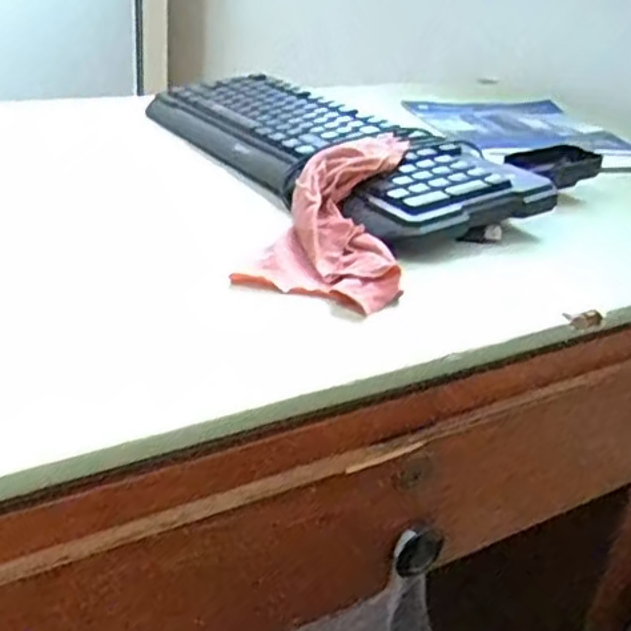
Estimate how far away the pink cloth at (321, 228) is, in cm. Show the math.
Endpoints: (362, 138), (362, 315)
True size ≈ 12.5 cm
Size in pixels = 315 − 138 = 177 px
Focal length ≈ 790 px
Depth = focal length × true size ÷ size in pixels = 790 × 12.5 ÷ 177 = 55.8 cm
